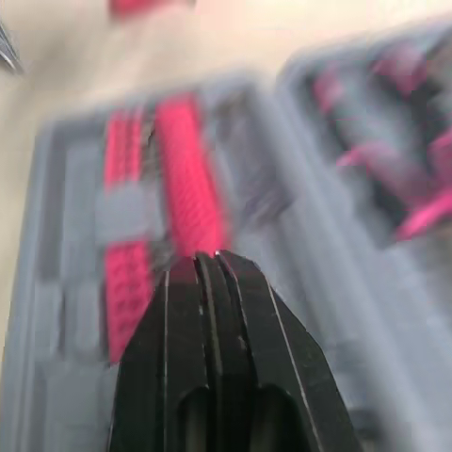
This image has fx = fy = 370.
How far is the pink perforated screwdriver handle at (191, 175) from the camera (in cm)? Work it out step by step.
Actual size ≈ 1.8 cm
Opposite edges: (165, 181), (211, 172)
Size in the image = √((211 − 165)² + (181 − 172)²) = 47 px
Distance = focal length × actual size ÷ size in the image = 370 × 1.8 ÷ 47 = 14.2 cm
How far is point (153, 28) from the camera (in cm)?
24.7
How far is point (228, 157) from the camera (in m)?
0.15
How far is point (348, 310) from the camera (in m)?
0.11
